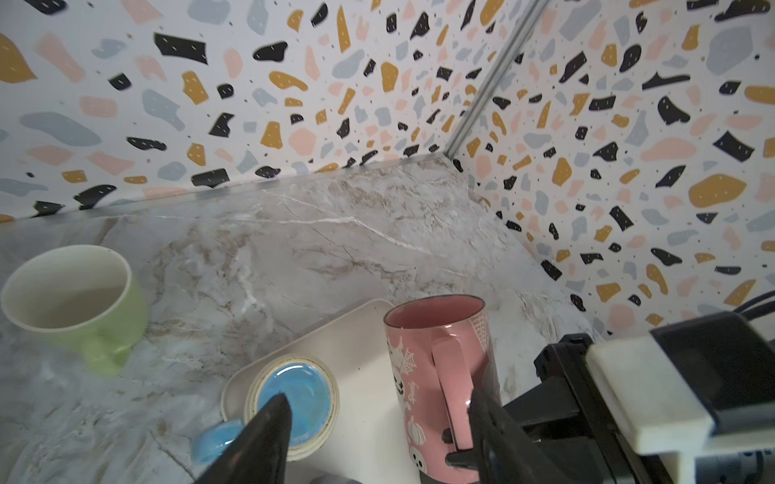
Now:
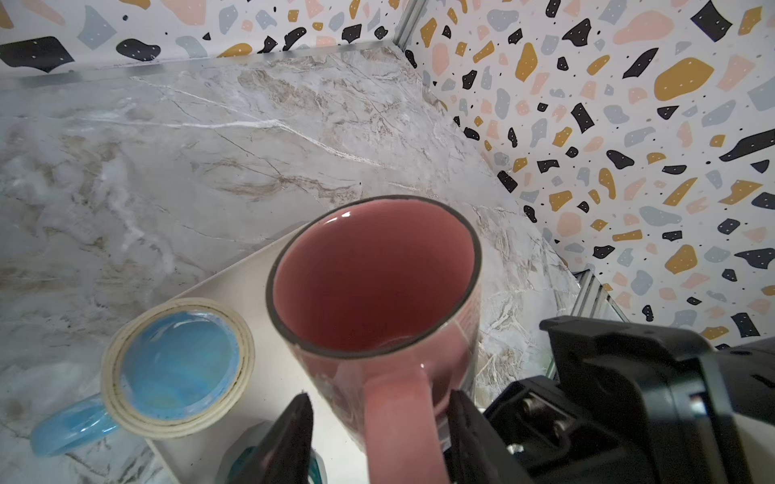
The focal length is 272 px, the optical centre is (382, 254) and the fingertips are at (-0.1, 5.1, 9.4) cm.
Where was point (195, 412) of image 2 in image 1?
[299, 443]
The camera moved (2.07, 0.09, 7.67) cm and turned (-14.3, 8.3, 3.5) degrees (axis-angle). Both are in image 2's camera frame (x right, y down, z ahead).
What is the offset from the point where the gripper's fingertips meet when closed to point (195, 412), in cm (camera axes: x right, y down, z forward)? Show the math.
Match in image 1: (299, 443)
Lens distortion: small
With the camera's turn undone = (299, 443) rotated by (14.3, -8.3, -3.5) degrees = (277, 367)
Disparity in x = 277 - 195 = 82 px
Pixels from centre = 277 - 382 = -105 px
Depth = (focal length * move right - pixels from centre * move ahead) / disparity = (272 * 2.07 - (-105) * 7.67) / 82 = (563.04 - (-805.35)) / 82 = 1368.39 / 82 = 16.7 cm
Right of the camera ~ -11.5 cm
Down from the camera ~ 9.0 cm
Offset = (right, down, depth) - fingertips = (-11.5, 9.0, 16.7) - (-0.1, 5.1, 9.4) = (-11.4, 3.9, 7.3) cm
Would the fingertips close on that exact spot? no
